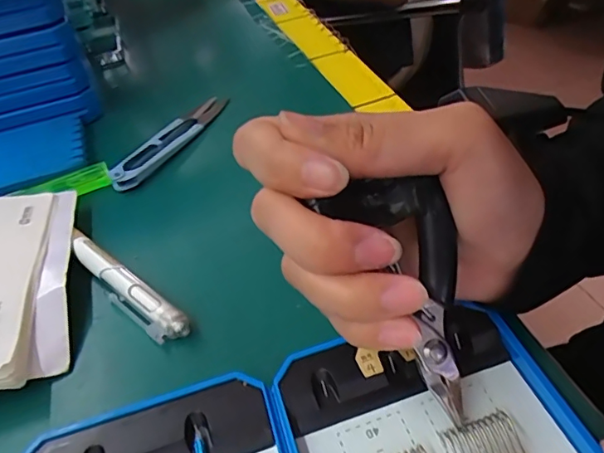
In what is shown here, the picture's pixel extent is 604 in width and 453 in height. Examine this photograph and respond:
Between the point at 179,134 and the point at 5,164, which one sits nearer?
the point at 179,134

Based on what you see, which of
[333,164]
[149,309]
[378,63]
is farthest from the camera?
[378,63]

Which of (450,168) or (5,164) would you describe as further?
(5,164)

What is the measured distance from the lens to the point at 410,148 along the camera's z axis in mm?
157

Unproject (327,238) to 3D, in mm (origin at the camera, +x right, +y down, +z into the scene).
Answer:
(8, 3, 151)

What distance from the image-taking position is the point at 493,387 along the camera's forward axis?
17.9 cm

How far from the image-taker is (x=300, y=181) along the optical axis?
0.510 feet

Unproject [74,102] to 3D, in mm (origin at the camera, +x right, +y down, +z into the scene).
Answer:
(-164, -90, 379)

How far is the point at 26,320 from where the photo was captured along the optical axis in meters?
0.22

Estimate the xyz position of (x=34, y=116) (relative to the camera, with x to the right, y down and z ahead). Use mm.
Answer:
(-192, -79, 378)

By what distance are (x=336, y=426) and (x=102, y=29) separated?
19.26 inches

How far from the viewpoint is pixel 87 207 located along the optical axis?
30.9 cm

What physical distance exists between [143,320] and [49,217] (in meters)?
0.10

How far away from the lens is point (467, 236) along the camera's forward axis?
0.17m

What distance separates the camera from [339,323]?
16.2cm

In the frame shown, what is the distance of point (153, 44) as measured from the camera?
536mm

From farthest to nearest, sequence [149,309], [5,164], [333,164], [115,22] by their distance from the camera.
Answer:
[115,22] → [5,164] → [149,309] → [333,164]

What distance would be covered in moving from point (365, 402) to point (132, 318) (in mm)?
112

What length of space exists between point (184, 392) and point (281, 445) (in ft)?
0.13

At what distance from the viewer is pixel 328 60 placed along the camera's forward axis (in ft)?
1.30

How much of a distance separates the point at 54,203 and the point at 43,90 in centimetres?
12.1

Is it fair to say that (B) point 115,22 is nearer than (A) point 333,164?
No
